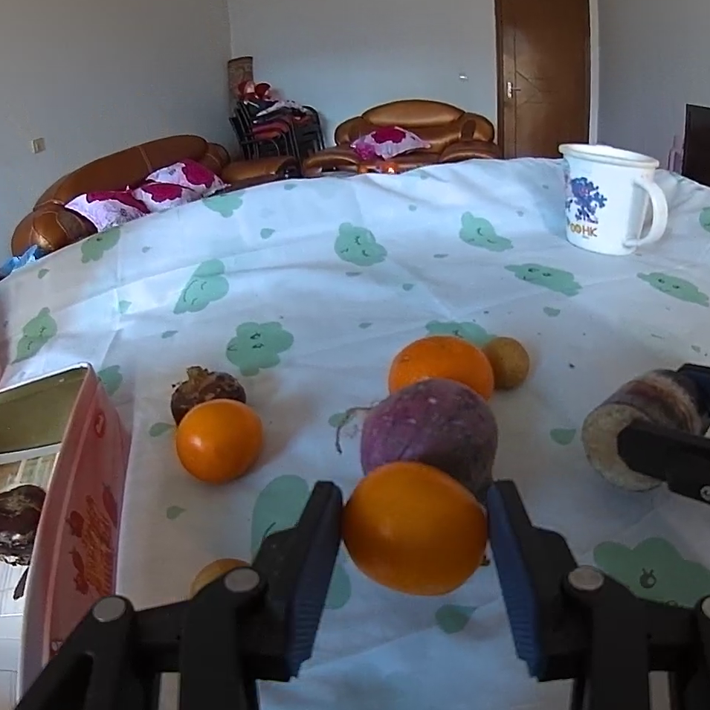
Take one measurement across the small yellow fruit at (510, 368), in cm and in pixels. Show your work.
Real span ≈ 2.7 cm
Edges: (499, 336), (517, 387)
Apparent span = sqrt((517 - 499)^2 + (387 - 336)^2) = 54 px
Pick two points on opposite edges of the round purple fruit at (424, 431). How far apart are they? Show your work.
Real span ≈ 4.6 cm
Edges: (363, 418), (497, 447)
Apparent span = sqrt((497 - 363)^2 + (447 - 418)^2) = 137 px
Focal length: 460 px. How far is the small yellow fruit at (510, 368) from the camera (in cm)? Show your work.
Distance from the camera = focal length * real span / apparent span = 460 * 2.7 / 54 = 23.0 cm
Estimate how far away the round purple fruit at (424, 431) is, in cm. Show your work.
Distance from the camera = focal length * real span / apparent span = 460 * 4.6 / 137 = 15.4 cm
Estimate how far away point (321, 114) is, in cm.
375.9
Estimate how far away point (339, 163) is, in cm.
311.4
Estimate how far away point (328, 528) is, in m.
0.101
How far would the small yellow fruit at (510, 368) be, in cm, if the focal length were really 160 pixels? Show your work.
Distance from the camera = focal length * real span / apparent span = 160 * 2.7 / 54 = 8.0 cm
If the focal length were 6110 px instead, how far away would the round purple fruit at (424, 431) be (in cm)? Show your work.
Distance from the camera = focal length * real span / apparent span = 6110 * 4.6 / 137 = 205.2 cm
